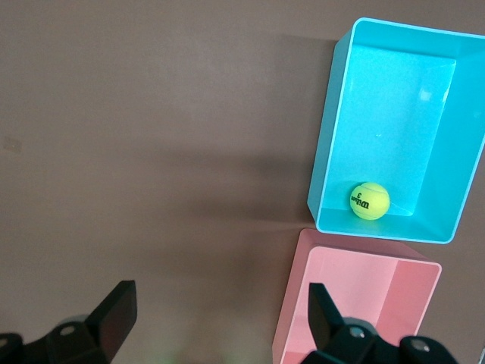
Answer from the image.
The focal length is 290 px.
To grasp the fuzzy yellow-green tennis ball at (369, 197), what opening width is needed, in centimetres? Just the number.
6.5
